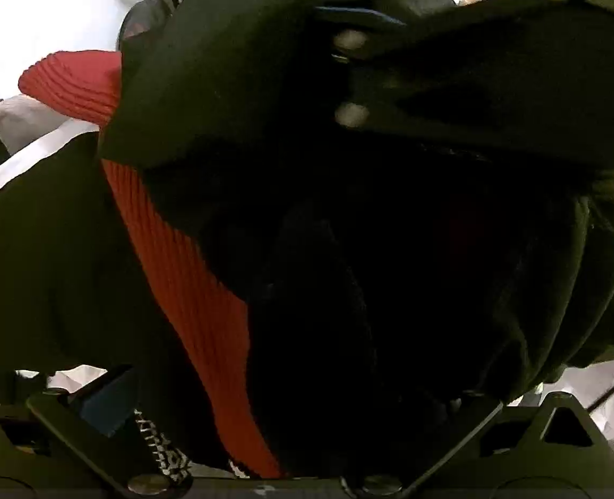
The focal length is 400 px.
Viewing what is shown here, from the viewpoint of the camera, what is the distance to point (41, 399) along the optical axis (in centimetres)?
8.0

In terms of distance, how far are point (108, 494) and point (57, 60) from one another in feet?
0.957

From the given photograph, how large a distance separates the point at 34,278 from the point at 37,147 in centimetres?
14.7

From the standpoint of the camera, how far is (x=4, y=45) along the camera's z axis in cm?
116.6

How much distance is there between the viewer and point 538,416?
7.8cm

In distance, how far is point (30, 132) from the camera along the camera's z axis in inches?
14.49

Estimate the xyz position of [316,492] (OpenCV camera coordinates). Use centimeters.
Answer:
(0.3, 4.0, 5.9)

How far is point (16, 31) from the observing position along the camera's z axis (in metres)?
1.161

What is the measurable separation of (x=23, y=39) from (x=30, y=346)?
1668mm

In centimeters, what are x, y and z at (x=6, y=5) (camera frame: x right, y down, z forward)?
(-114.3, -102.1, 104.0)

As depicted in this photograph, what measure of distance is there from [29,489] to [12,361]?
1.023ft

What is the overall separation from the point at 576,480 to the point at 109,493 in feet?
0.275

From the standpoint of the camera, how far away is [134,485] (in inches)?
2.17

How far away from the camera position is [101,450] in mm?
65

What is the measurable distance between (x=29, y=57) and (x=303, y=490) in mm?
1940

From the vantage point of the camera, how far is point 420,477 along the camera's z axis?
6.3 cm

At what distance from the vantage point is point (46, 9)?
3.918 feet

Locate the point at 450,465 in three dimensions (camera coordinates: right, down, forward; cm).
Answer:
(2.9, 4.1, 6.7)
